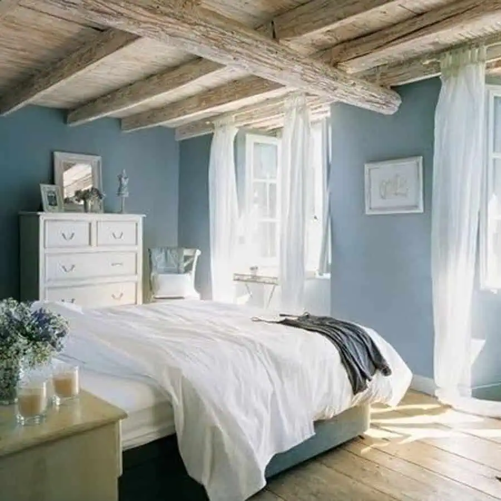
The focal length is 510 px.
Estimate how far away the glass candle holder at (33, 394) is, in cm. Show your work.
Endpoints: (32, 371), (34, 422)
Real size ≈ 15.9 cm
Size in pixels = sqrt((34 - 32)^2 + (422 - 371)^2) = 51 px
Distance = focal length * real size / size in pixels = 510 * 15.9 / 51 = 159.0 cm
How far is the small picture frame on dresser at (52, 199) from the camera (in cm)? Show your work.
Endpoints: (50, 184), (50, 212)
Real size ≈ 27.5 cm
Size in pixels = 212 - 184 = 28 px
Distance = focal length * real size / size in pixels = 510 * 27.5 / 28 = 500.9 cm
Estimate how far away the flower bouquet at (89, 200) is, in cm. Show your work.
Endpoints: (73, 196), (104, 196)
Real size ≈ 31.3 cm
Size in pixels = 104 - 73 = 31 px
Distance = focal length * real size / size in pixels = 510 * 31.3 / 31 = 514.9 cm
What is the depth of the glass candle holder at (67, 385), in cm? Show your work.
Endpoints: (59, 361), (63, 403)
Real size ≈ 14.6 cm
Size in pixels = sqrt((63 - 59)^2 + (403 - 361)^2) = 42 px
Distance = focal length * real size / size in pixels = 510 * 14.6 / 42 = 177.3 cm
